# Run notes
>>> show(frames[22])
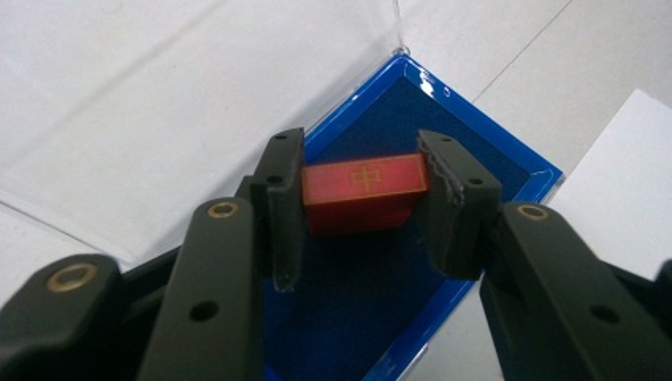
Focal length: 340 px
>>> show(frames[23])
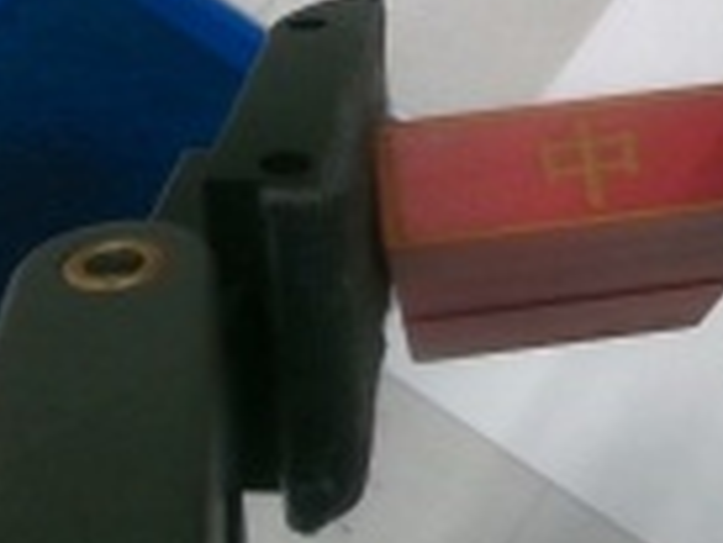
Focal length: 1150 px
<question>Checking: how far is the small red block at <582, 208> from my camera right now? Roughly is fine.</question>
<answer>I'd say 10 cm.</answer>
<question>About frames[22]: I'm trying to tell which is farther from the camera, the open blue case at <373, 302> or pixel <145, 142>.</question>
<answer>Pixel <145, 142>, it's more distant.</answer>
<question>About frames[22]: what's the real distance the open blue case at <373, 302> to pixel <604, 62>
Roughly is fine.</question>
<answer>I'd say 16 cm.</answer>
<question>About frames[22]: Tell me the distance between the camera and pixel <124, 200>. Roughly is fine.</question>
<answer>It's roughly 15 cm from the lens.</answer>
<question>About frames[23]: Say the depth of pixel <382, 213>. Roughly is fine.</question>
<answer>Close to 10 cm.</answer>
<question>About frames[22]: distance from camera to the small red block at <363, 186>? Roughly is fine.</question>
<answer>It's roughly 10 cm from the lens.</answer>
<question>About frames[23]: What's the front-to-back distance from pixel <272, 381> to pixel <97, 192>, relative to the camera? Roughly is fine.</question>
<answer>10 cm.</answer>
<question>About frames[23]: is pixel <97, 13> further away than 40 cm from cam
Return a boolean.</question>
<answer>False</answer>
